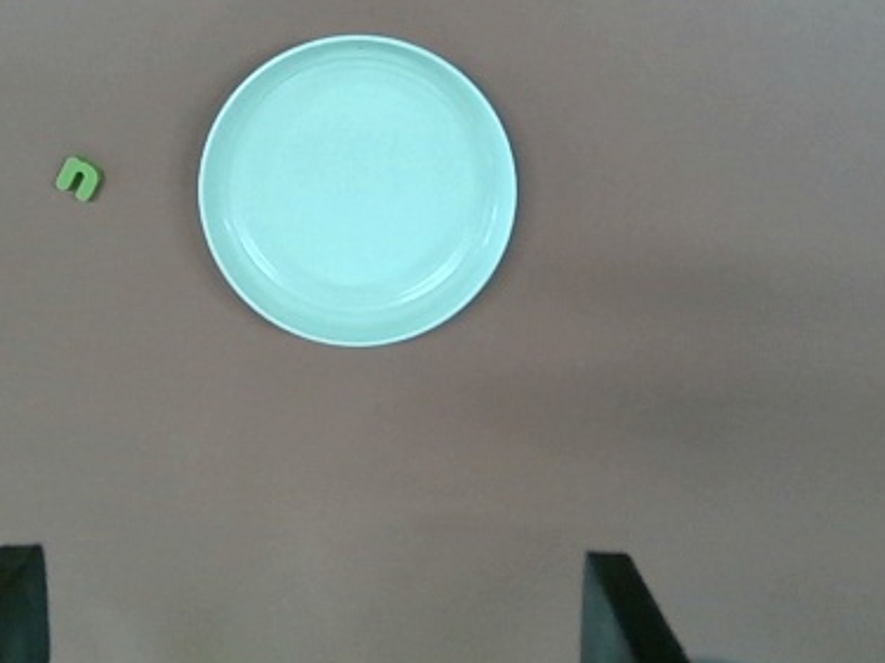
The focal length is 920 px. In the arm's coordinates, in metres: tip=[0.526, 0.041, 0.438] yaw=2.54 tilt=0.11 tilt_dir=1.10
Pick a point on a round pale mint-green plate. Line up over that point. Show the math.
Round pale mint-green plate: pixel (359, 194)
Going straight down, the gripper lands at: (349, 183)
Error right in the picture ≈ 0.006 m
Error up in the picture ≈ -0.008 m
Picture right, in the arm's axes = (cos(yaw), sin(yaw)) = (cos(2.54), sin(2.54)) = (-0.824, 0.566)
Picture up, in the arm's axes = (-sin(yaw), cos(yaw)) = (-0.566, -0.824)
Move = error right * picture right + error up * picture up = 0.006 * (-0.824, 0.566) + (-0.008) * (-0.566, -0.824) = (0.000, 0.010) m
New position = tip + move = (0.526, 0.041) + (0.000, 0.010) = (0.526, 0.051) m
Length of the move = sqrt(0.000^2 + 0.010^2) = 0.010 m
Lined up before the move (within 0.02 m)? 0.010 < 0.02, so yes
